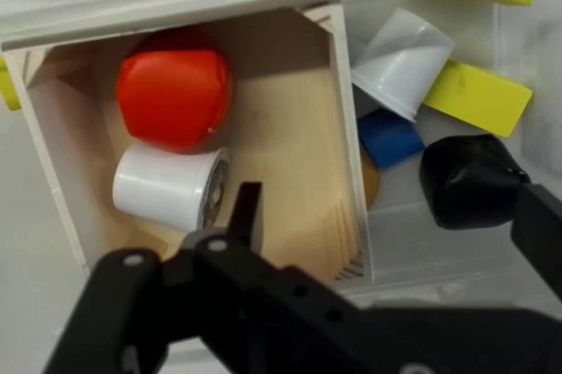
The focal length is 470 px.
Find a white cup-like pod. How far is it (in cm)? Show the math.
Location: (160, 186)
Opposite edges: (167, 227), (172, 153)
Apparent span = sqrt((172 - 167)^2 + (227 - 153)^2) = 74 px
Physical span: about 3.6 cm
Distance = focal length * physical span / apparent span = 470 * 3.6 / 74 = 22.9 cm
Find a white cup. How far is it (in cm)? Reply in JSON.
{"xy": [403, 61], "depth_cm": 23.2}
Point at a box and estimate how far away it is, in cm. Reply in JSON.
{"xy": [292, 138], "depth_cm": 25.2}
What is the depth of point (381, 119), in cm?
27.8
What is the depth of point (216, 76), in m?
0.201
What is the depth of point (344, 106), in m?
0.191
